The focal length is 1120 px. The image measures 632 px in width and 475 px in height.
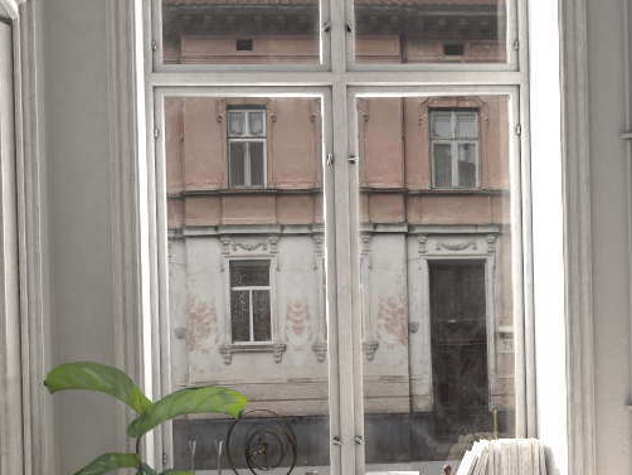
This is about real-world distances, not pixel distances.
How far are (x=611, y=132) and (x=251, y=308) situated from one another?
69.9 inches

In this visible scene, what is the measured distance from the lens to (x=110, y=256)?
4.61m

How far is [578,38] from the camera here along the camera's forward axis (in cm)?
483

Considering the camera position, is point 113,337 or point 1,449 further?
point 113,337

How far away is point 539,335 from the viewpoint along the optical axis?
5135 mm

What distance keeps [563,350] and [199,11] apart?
225 centimetres

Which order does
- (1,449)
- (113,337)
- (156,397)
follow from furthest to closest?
1. (156,397)
2. (113,337)
3. (1,449)

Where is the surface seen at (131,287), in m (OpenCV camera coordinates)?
(-0.76, 0.21, 4.61)

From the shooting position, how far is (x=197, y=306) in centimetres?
513

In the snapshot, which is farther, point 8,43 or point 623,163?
point 623,163

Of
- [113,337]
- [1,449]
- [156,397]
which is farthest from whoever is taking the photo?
[156,397]

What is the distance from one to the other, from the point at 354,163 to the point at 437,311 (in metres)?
0.79

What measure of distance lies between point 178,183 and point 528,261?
167 centimetres

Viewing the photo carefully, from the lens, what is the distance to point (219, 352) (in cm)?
513

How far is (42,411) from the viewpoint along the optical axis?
3.94 metres

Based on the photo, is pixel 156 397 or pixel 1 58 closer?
pixel 1 58

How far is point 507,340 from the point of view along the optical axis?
5.24 metres

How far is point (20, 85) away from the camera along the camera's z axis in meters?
3.93

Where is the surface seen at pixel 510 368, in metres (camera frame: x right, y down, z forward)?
(0.92, 0.62, 5.24)

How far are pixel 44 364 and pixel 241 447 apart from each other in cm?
116

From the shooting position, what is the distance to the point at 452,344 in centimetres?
522

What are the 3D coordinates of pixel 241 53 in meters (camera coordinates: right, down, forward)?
(-0.34, -0.84, 5.24)

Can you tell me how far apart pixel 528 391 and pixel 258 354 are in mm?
1275
